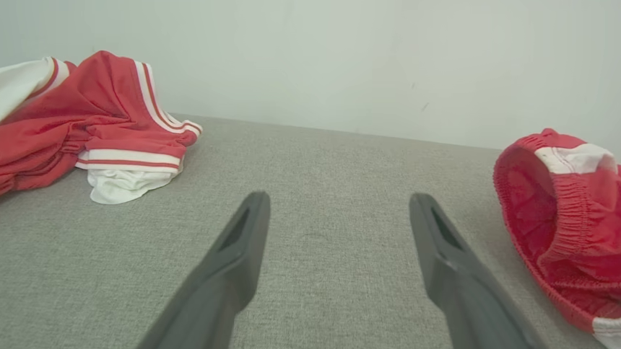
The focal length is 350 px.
(1) is the surface at (554, 117) behind the surface at (583, 328) depth-wise
Solution: Yep
(2) Point to any garment, then give the depth in inches.
Solution: (16, 135), 11.6 inches
(3) Identify the one closer to the camera: the surface at (342, 337) or the surface at (1, 82).
Solution: The surface at (342, 337)
